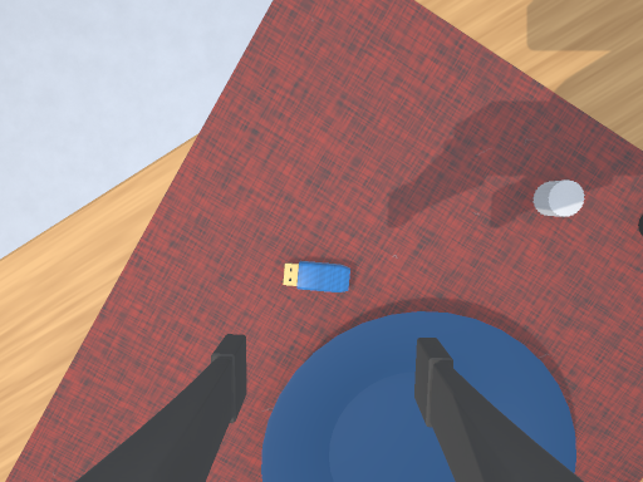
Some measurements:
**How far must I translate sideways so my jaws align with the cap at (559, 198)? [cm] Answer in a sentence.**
Measured left/right from the fingertips, the cap at (559, 198) sits 13.9cm to the right.

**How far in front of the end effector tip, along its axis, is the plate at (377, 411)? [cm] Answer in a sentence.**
The approach depth from the fingertips to the plate at (377, 411) is about 11.7cm.

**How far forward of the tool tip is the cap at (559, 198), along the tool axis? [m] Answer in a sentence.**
The along-axis distance from the fingertips to the cap at (559, 198) works out to 0.114m.

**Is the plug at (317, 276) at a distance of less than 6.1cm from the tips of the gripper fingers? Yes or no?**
No

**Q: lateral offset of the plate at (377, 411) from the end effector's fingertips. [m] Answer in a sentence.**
The side offset from the fingertips to the plate at (377, 411) works out to 0.032m to the right.

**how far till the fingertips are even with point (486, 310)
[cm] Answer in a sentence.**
Only counting the approach direction, point (486, 310) is forward of the fingertip plane by 12.5cm.

